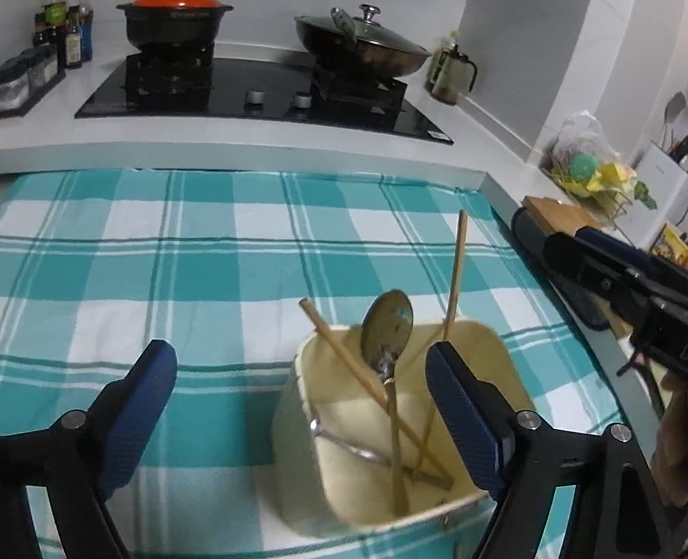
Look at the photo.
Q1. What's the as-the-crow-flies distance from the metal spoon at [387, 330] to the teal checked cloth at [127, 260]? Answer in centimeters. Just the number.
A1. 30.9

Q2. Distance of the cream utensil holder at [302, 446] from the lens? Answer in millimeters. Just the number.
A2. 188

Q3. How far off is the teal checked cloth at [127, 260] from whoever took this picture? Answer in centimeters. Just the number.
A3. 35.5

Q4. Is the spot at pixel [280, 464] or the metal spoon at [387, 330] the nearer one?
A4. metal spoon at [387, 330]

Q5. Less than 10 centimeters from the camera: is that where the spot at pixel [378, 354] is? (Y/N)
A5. N

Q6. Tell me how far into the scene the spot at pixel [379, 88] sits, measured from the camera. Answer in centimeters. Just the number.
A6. 72.7

